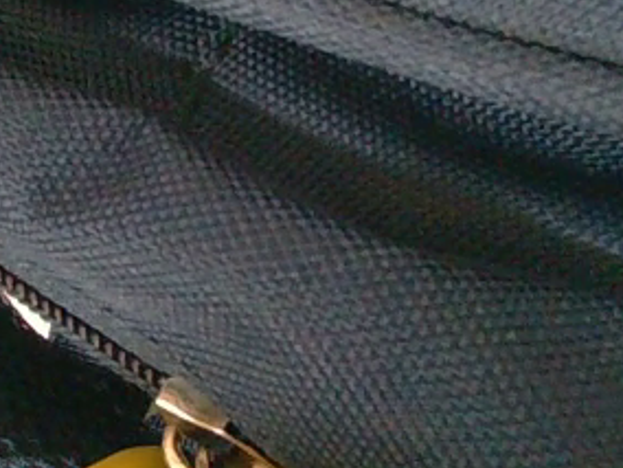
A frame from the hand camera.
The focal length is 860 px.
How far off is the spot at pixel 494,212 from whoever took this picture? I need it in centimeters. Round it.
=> 7 centimeters
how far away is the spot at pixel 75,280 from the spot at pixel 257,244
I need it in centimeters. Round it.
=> 2 centimeters
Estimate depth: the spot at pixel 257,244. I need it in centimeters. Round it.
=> 7 centimeters
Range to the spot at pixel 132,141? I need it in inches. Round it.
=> 3 inches
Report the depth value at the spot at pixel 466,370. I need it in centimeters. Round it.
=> 7 centimeters
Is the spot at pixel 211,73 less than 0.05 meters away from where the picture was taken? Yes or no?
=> no
